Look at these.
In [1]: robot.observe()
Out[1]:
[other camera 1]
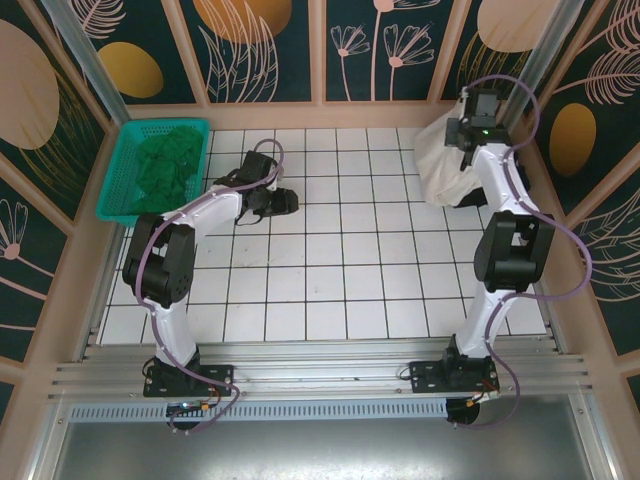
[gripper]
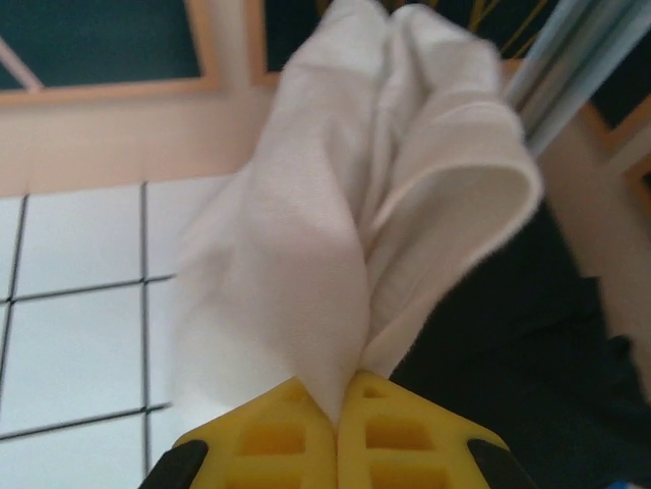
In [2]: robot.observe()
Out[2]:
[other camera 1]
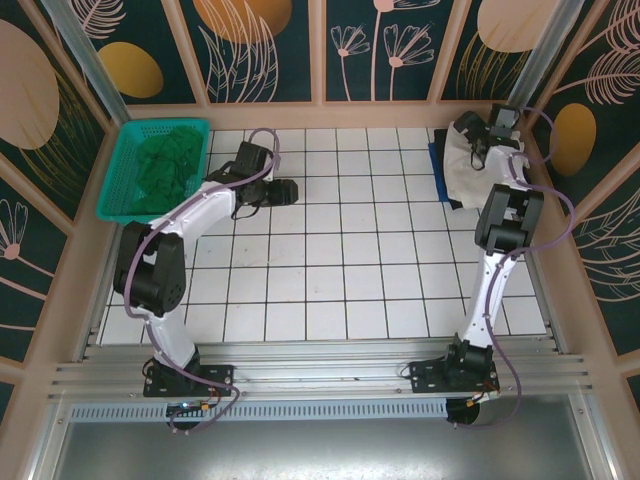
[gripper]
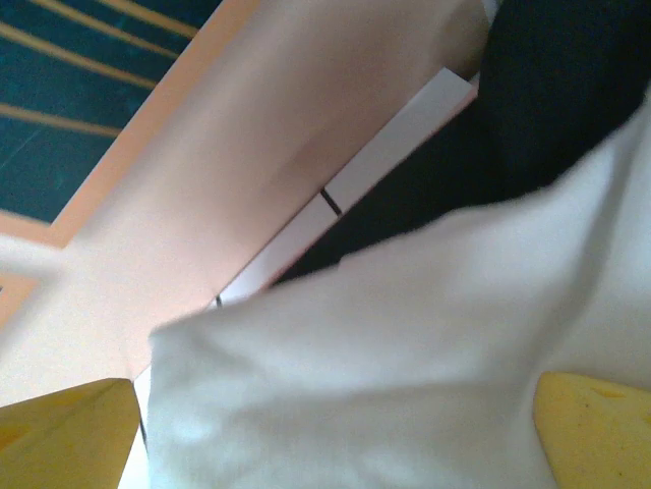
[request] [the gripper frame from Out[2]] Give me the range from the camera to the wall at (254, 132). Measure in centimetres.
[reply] 19.0
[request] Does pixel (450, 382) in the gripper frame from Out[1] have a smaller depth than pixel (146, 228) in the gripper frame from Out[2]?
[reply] No
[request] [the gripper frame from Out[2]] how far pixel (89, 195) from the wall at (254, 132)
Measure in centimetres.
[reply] 7.8
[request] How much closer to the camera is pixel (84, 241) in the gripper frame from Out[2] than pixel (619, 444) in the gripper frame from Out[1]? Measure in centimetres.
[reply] 5.6
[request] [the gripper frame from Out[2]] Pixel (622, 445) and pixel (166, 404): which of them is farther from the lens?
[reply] pixel (166, 404)
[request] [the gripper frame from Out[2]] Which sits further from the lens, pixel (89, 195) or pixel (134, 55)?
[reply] pixel (89, 195)
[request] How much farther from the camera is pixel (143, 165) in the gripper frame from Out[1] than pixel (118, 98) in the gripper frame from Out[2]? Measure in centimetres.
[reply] 19.4
